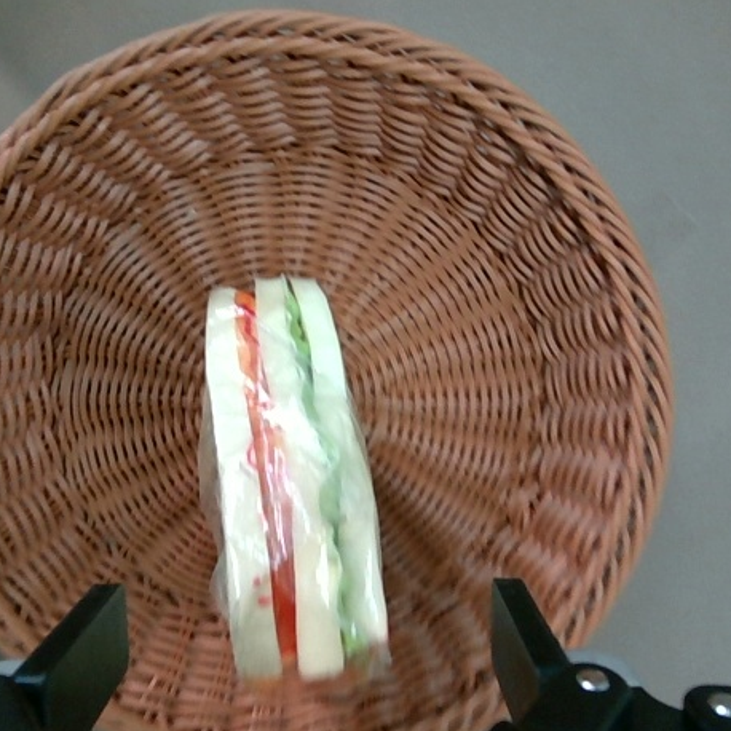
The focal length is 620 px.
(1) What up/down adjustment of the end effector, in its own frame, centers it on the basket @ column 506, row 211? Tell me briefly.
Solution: The basket is 99 millimeters up.
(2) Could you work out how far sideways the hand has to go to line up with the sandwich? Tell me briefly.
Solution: 7 millimeters left, approximately.
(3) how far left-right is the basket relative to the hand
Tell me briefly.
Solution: 77 millimeters right or so.
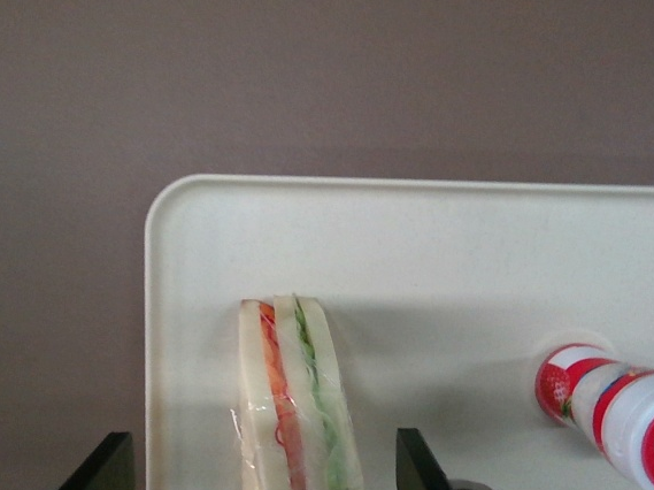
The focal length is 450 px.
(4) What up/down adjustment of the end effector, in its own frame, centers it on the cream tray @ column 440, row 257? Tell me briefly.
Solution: The cream tray @ column 440, row 257 is 45 millimeters up.
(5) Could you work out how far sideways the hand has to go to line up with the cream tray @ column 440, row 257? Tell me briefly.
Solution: 98 millimeters right, approximately.
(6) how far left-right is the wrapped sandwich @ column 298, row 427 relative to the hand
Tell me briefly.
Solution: 13 millimeters right or so.
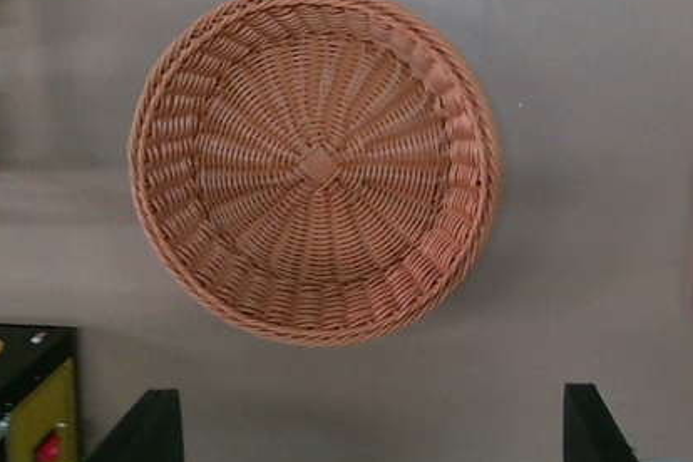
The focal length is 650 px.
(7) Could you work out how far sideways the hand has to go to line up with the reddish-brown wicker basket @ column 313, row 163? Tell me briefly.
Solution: 74 millimeters left, approximately.
